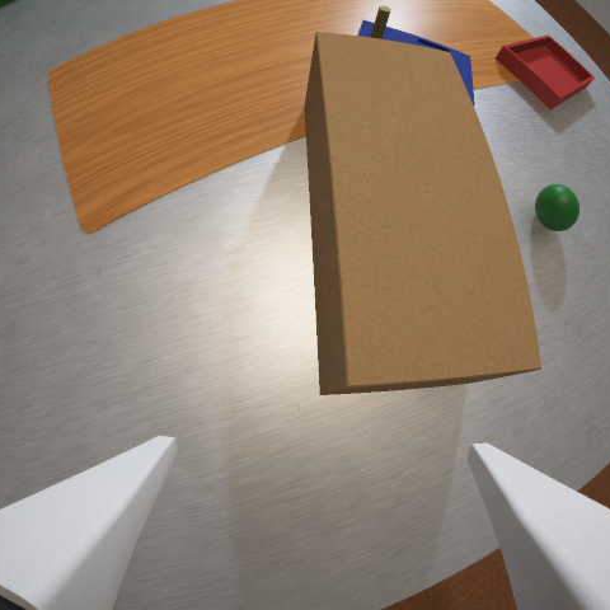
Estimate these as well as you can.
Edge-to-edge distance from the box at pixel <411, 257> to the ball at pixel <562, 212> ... 93mm
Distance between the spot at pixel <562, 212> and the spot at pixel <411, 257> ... 192mm
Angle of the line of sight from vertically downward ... 17 degrees
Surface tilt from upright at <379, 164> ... 90 degrees
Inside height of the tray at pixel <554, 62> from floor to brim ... 19mm
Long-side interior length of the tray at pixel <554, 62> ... 151mm
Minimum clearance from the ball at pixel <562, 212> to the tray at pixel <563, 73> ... 163mm
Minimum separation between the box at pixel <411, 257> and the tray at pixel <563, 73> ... 200mm
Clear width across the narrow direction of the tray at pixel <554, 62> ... 86mm
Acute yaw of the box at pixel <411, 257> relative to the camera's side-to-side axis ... 88 degrees
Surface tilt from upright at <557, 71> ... 90 degrees
